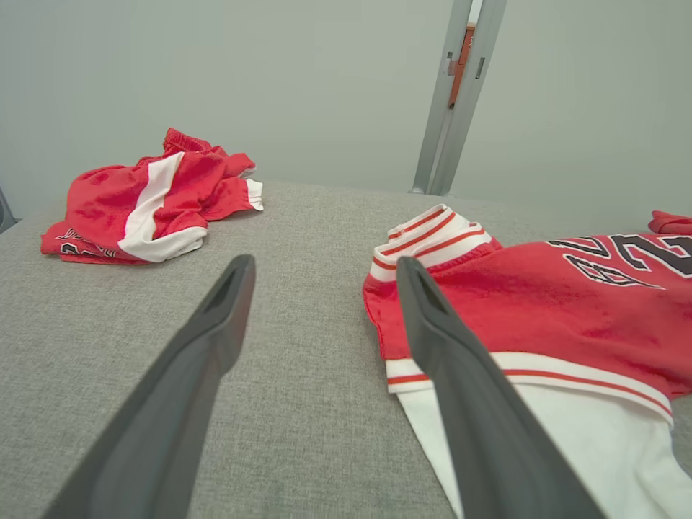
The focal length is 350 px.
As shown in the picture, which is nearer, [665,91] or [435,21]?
[435,21]

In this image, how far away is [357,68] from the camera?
62.4 cm

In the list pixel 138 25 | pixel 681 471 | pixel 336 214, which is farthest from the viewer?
pixel 138 25

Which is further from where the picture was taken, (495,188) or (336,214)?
(495,188)

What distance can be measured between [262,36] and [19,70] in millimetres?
485

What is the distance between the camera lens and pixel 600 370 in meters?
0.209

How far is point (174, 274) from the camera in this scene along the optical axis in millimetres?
261

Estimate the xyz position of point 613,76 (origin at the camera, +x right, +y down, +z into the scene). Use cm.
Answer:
(46.7, -32.0, 62.8)

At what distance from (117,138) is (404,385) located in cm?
76.8

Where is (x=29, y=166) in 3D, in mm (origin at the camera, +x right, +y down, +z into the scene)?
(-709, -208, 706)

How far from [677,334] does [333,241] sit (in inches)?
9.49

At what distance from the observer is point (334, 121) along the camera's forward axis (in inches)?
26.64

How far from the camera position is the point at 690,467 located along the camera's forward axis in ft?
0.628

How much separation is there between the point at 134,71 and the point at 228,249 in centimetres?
55.5

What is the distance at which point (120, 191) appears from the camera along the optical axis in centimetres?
28.4

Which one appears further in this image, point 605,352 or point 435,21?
point 435,21

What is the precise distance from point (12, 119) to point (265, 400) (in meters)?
0.876

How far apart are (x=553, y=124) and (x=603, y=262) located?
529 mm

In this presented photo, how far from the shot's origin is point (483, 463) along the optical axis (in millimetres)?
60

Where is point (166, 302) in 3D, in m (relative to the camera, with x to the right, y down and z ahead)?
(-0.127, 0.030, 0.239)

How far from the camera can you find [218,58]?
1.984 feet

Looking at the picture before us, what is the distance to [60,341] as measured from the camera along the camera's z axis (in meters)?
0.204

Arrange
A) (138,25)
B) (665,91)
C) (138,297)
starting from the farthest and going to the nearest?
(665,91) > (138,25) > (138,297)
